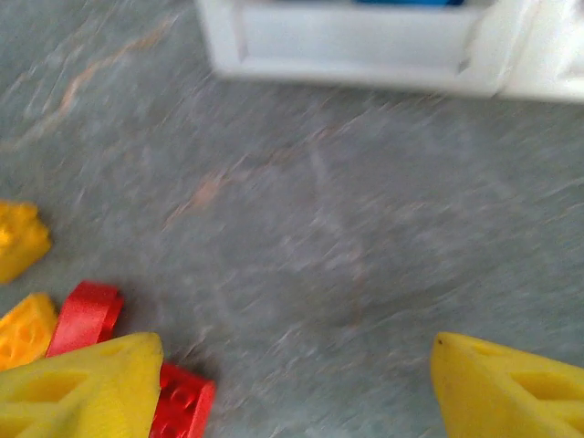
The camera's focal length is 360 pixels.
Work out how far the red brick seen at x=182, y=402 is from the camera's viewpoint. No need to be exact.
The red brick seen at x=182, y=402 sits about 16 centimetres away.
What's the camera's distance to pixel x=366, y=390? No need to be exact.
Maybe 16 centimetres.
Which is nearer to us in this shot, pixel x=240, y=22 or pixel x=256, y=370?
That's pixel x=240, y=22.
